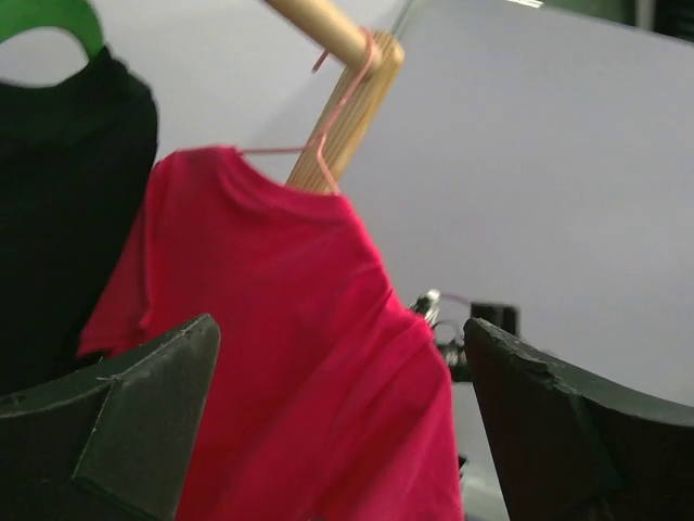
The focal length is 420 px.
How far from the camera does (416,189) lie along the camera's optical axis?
3.485 ft

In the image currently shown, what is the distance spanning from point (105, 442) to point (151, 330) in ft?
1.256

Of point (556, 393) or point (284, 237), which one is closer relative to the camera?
point (556, 393)

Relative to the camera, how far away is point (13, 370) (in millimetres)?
369

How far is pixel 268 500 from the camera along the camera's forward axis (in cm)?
31.9

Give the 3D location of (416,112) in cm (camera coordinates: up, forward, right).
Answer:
(39.1, 108.3, 17.5)

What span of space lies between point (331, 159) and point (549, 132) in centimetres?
70.4

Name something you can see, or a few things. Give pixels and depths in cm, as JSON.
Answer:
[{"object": "pink t-shirt", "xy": [303, 358], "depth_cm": 34.0}]

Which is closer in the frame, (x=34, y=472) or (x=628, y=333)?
(x=34, y=472)

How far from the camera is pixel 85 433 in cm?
7.2

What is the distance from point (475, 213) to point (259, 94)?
0.566m

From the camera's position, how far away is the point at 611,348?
2.638 feet

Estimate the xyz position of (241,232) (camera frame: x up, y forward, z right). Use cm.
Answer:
(3.0, 39.6, -10.0)

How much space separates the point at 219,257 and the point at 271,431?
0.554 ft

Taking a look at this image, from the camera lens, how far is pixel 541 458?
0.091 metres

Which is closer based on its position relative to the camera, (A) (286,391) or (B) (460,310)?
(A) (286,391)

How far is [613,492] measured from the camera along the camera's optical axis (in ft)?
0.222

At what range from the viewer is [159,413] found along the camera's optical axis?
0.100m
